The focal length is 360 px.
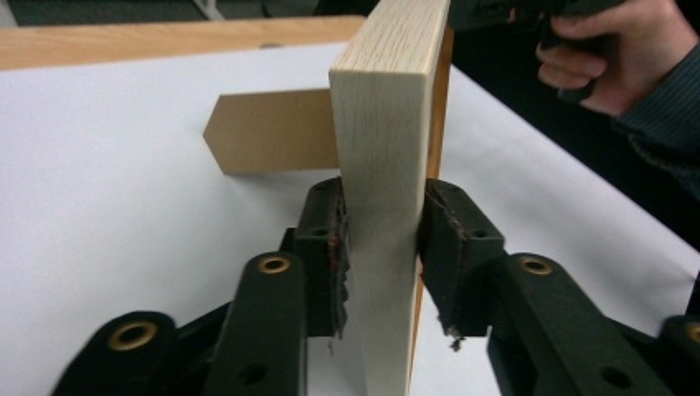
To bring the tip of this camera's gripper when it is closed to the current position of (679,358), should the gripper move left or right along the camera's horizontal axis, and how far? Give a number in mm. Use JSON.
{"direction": "right", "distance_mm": 43}

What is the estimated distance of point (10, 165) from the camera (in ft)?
0.76

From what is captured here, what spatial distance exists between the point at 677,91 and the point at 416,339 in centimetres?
24.8

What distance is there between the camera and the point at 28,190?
22.5 cm

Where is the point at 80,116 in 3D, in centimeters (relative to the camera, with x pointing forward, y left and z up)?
(27.6, 21.0, 6.4)

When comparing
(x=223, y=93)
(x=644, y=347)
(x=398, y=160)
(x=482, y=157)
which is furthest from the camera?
(x=482, y=157)

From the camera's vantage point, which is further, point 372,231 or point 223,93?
point 223,93

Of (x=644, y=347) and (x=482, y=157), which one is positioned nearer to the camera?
(x=644, y=347)

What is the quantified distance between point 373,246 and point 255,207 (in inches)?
7.47

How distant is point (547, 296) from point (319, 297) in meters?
0.04

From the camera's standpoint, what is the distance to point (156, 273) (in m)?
0.22

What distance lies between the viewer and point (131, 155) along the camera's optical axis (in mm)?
267

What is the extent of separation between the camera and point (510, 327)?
0.07 meters

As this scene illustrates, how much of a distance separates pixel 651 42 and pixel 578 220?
0.21m

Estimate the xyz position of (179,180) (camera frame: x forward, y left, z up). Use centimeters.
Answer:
(26.6, 12.7, 1.3)

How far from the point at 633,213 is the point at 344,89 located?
20.23 inches

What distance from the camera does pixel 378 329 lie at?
126mm

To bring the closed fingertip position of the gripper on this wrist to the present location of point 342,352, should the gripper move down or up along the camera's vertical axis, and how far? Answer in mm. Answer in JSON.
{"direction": "down", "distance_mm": 88}

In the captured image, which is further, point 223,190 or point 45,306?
point 223,190

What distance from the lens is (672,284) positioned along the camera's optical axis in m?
0.37

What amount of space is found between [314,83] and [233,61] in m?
0.09

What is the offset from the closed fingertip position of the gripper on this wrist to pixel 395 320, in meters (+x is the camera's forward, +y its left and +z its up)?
(0.009, -0.006, -0.034)

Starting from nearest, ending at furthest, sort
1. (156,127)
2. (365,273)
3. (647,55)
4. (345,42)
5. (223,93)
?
(365,273) < (647,55) < (156,127) < (223,93) < (345,42)

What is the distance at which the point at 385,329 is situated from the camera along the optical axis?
0.13m

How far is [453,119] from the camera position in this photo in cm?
45.7

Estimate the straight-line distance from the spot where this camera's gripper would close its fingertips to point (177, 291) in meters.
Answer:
0.16

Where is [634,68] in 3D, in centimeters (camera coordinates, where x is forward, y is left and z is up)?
(25.3, -20.2, 9.2)
